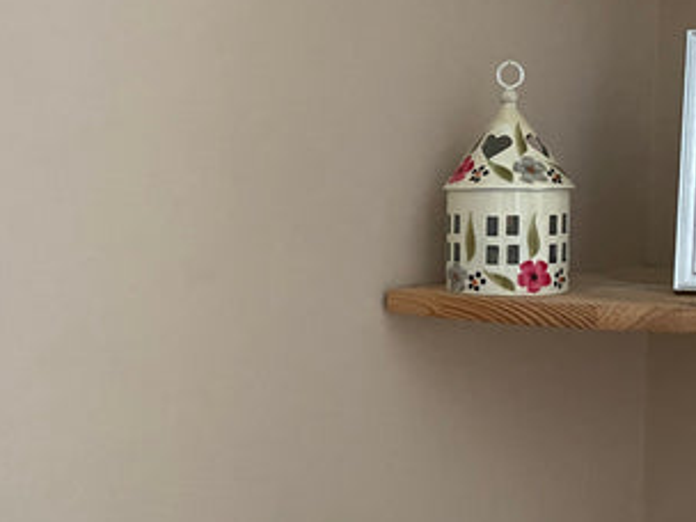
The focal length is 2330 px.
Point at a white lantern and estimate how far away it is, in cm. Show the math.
Pixel: (509, 209)
Edges: (507, 294), (511, 62)
Size in pixels = sqrt((511 - 507)^2 + (294 - 62)^2) = 232 px
Actual size ≈ 18.7 cm
Depth = focal length * actual size / size in pixels = 2330 * 18.7 / 232 = 187.8 cm
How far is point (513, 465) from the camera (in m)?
2.08
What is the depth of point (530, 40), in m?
2.05
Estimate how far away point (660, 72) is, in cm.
214.0
